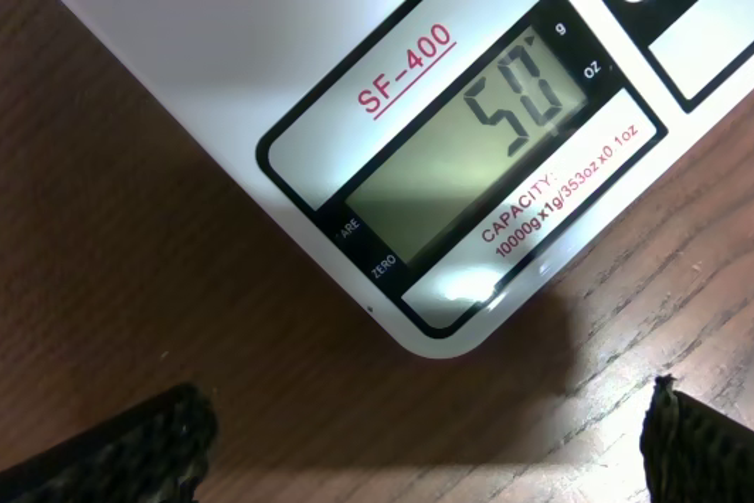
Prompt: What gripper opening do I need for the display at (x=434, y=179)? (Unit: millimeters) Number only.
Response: 19

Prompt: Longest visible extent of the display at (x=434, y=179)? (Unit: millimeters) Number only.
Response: 51

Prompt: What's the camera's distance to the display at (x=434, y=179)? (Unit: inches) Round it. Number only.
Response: 4

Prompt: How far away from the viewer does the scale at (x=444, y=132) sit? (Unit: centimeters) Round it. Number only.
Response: 9

